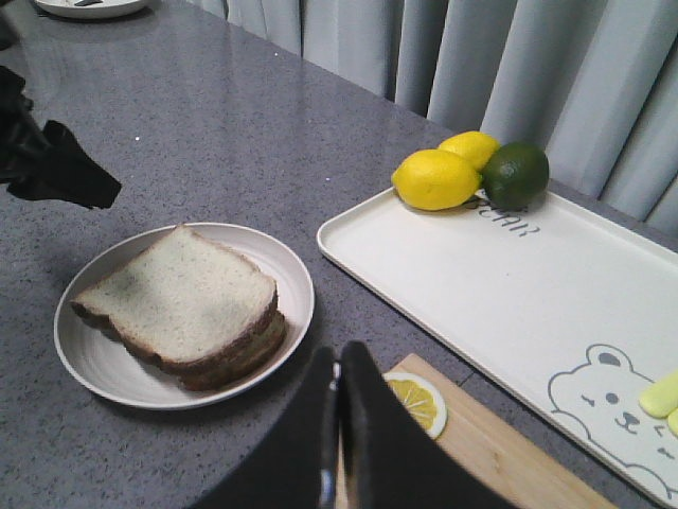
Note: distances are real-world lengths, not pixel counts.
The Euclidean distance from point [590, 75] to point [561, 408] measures 37.3 cm.
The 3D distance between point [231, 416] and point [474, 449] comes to 16.7 cm.
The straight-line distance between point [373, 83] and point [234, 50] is 27.2 cm.
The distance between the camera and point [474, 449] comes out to 34.1 cm.
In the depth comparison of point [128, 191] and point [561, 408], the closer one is point [561, 408].
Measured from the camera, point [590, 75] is 57.2 cm away.
